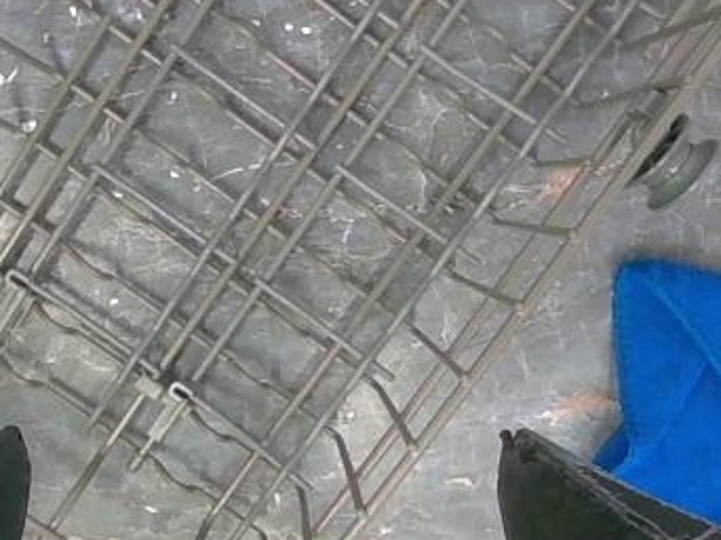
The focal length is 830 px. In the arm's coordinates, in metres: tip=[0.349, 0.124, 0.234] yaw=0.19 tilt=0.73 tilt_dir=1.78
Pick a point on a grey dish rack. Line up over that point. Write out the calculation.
Grey dish rack: pixel (211, 209)
Spot straight below the gripper: (267, 322)
Gap right in the image ≈ -0.024 m
Gap up in the image ≈ 0.049 m
Image right, in the arm's axes = (cos(yaw), sin(yaw)) = (cos(0.19), sin(0.19)) = (0.982, 0.189)
Image up, in the arm's axes = (-sin(yaw), cos(yaw)) = (-0.189, 0.982)
Move = gap right * image right + gap up * image up = -0.024 * (0.982, 0.189) + 0.049 * (-0.189, 0.982) = (-0.033, 0.044) m
Target = tip + move = (0.349, 0.124) + (-0.033, 0.044) = (0.316, 0.168) m
Distance to move = sqrt((-0.033)^2 + 0.044^2) = 0.055 m
Lined up already (within 0.02 m)? 0.055 >= 0.02, so no
